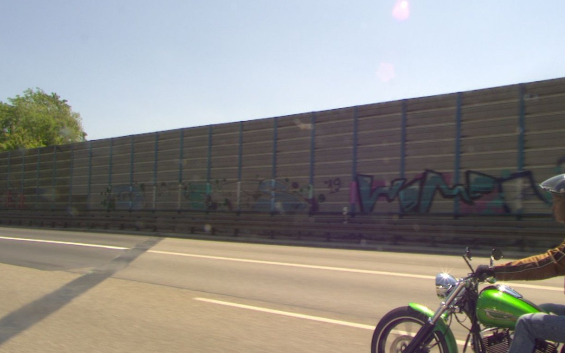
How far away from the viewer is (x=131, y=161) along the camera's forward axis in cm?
2631

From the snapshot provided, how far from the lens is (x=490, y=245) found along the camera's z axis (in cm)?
1335

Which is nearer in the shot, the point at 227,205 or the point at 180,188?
the point at 227,205

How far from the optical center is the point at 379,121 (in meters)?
16.5

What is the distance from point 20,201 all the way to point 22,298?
29923 mm

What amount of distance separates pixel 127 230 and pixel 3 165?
18505mm

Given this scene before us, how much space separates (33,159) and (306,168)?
22755 millimetres

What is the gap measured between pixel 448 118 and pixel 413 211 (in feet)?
10.7

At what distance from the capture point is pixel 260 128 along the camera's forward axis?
2040 cm

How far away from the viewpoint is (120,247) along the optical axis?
1507 cm

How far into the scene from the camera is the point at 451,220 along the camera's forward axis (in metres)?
13.2

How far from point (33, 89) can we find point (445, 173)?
54802mm

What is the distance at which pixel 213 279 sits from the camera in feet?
29.3

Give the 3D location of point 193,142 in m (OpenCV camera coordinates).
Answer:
(-4.21, -1.58, 23.16)

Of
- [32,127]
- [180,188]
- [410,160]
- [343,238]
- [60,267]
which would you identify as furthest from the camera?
[32,127]

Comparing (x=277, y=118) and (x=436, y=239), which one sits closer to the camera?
(x=436, y=239)

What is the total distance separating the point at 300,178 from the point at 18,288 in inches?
463

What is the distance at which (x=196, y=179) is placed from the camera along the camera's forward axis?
22863 millimetres

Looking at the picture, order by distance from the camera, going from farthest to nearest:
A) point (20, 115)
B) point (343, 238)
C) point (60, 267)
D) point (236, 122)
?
point (20, 115), point (236, 122), point (343, 238), point (60, 267)

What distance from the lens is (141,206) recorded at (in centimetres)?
2553

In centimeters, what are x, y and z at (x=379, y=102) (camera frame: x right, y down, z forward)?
(360, -262, 1661)

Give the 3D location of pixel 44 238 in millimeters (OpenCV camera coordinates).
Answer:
(-8792, 2287, 18510)

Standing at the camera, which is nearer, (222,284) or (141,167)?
(222,284)
